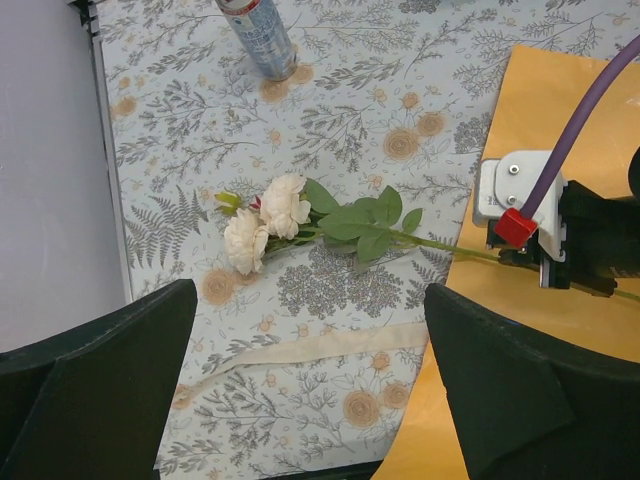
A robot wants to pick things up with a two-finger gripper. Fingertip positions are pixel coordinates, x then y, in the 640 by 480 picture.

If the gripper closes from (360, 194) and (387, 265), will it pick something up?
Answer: Yes

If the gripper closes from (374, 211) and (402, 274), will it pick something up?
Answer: No

